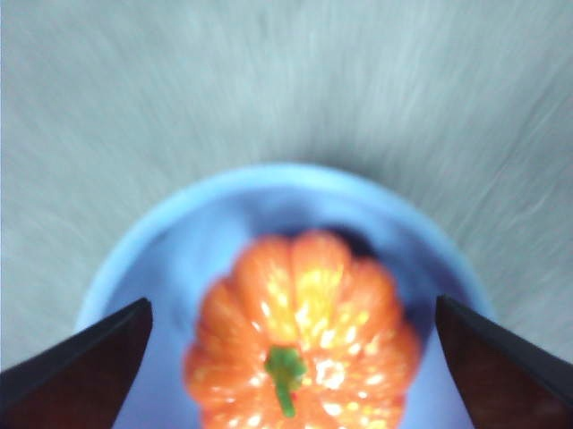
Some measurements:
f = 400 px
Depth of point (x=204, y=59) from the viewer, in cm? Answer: About 17.8 centimeters
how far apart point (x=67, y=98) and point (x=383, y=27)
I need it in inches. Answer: About 5.6 inches
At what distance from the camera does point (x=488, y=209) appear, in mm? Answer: About 168 millimeters
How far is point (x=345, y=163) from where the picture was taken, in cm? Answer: About 17.3 centimeters
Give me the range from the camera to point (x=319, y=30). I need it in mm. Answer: About 174 millimeters
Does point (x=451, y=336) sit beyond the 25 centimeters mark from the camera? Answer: No
